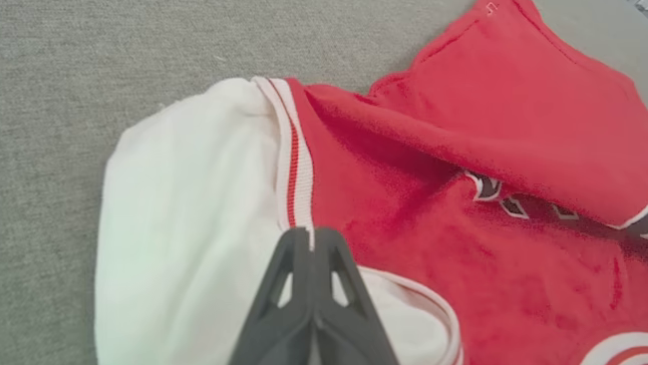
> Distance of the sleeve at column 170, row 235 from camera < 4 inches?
no
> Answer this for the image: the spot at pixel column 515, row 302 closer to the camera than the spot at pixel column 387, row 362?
no
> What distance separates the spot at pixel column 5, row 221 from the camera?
roughly 5.4 inches
